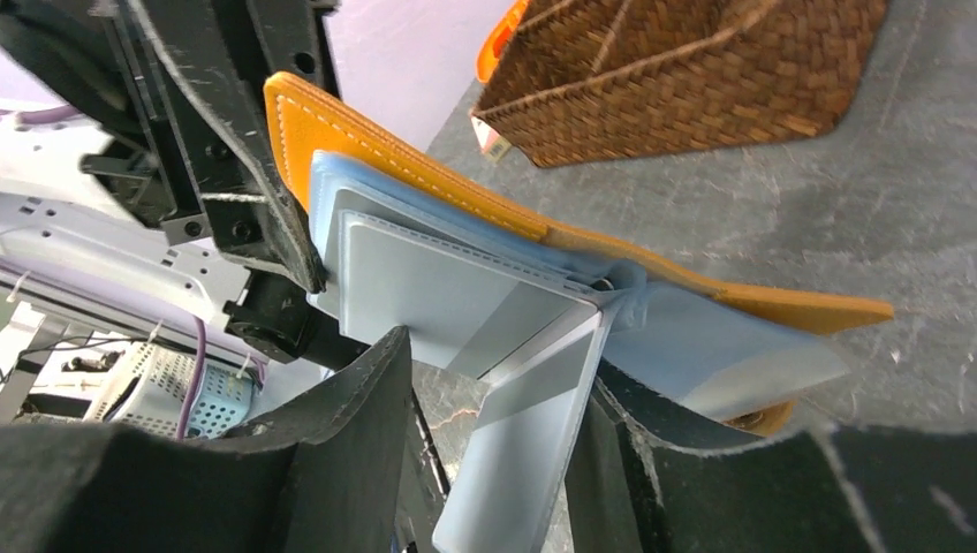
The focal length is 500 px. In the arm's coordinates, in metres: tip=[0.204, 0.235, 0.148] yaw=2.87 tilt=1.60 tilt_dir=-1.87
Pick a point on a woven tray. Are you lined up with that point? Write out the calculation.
Woven tray: pixel (633, 77)
Spot straight below the gripper: (713, 459)
Gap right in the image ≈ 0.049 m (measured in the arm's xy plane; from this camera angle, the point appears left of the landing spot)
Gap up in the image ≈ 0.179 m
Image right, in the arm's axes = (cos(yaw), sin(yaw)) = (cos(2.87), sin(2.87)) = (-0.963, 0.268)
Image up, in the arm's axes = (-sin(yaw), cos(yaw)) = (-0.268, -0.963)
Move = gap right · image right + gap up · image up = 0.049 · (-0.963, 0.268) + 0.179 · (-0.268, -0.963) = (-0.095, -0.159) m
Goal = tip + move = (0.204, 0.235) + (-0.095, -0.159) = (0.109, 0.076) m
Length of the move = √((-0.095)² + (-0.159)²) = 0.185 m
Lined up (within 0.02 m)? 0.185 ≥ 0.02, so no
